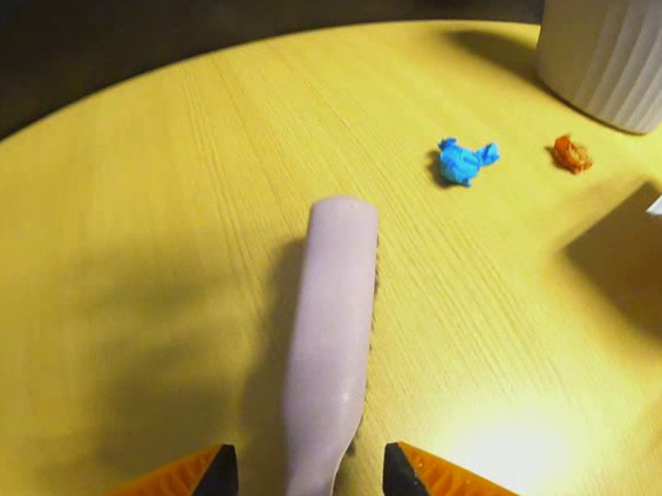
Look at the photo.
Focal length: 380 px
With the yellow wooden desk at pixel column 114, row 298 set to zero depth, the point at column 323, row 87 sits at 0.110m.
Relative to the camera, the point at column 88, row 254 sits at a depth of 0.226m.
Out of the blue crumpled scrap at pixel column 463, row 162 and the point at column 518, row 288, closest to the camera is the point at column 518, row 288.
The estimated distance from the yellow wooden desk at pixel column 114, row 298 to the blue crumpled scrap at pixel column 463, row 162 is 0.256m.
The point at column 359, row 459 is at a depth of 0.159m.
